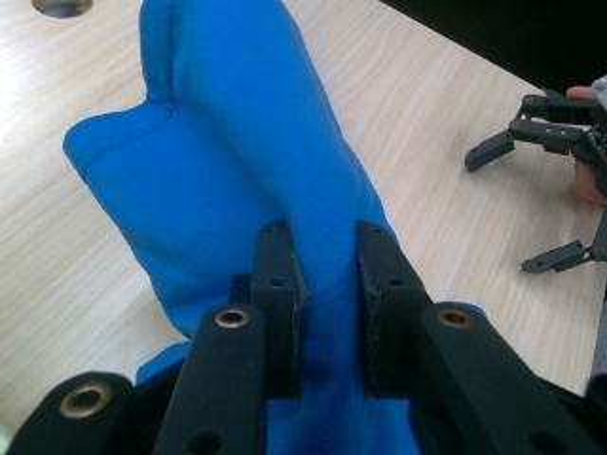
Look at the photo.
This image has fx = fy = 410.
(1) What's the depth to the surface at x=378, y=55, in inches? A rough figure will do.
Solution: About 16 in
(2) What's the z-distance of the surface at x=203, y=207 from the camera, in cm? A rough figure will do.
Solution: About 13 cm
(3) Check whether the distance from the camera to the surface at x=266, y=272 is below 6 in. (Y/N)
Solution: Y
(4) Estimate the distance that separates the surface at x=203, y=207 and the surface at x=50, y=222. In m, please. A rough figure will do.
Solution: About 0.17 m
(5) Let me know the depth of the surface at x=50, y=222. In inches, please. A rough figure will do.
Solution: About 10 in
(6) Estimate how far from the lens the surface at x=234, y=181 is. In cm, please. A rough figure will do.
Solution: About 13 cm
